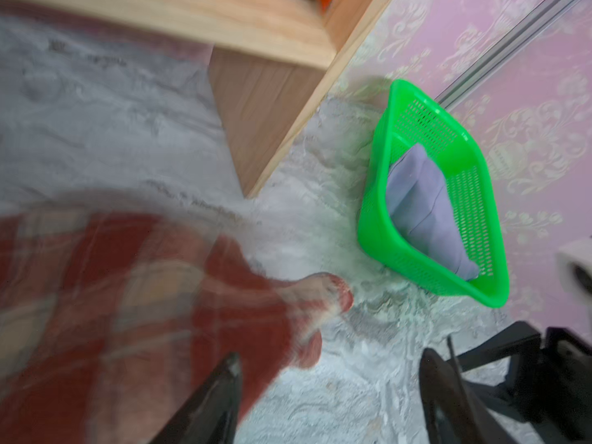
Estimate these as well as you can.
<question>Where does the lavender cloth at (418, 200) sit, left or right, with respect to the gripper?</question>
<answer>right</answer>
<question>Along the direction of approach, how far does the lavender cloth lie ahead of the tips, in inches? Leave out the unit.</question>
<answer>12.4</answer>
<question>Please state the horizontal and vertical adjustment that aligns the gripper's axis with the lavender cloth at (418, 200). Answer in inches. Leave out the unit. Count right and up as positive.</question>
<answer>(5.1, -3.7)</answer>
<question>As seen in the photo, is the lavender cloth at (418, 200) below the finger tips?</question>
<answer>no</answer>
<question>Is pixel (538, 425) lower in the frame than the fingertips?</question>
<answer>yes</answer>
